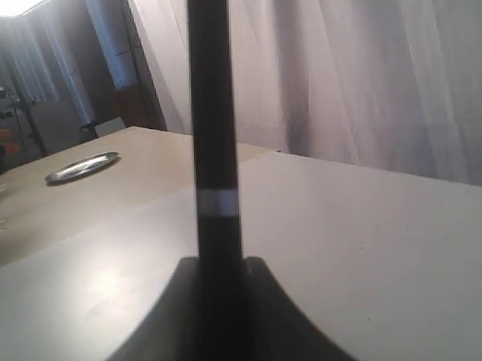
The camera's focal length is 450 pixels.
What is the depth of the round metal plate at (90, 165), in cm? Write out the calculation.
Real span ≈ 24.7 cm
Edges: (46, 181), (119, 155)
Span in the image = sqrt((119 - 46)^2 + (181 - 155)^2) = 77 px
Depth = focal length * real span / span in the image = 450 * 24.7 / 77 = 144.4 cm
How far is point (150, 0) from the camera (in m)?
1.732
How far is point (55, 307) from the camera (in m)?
0.622
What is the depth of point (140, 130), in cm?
207.2
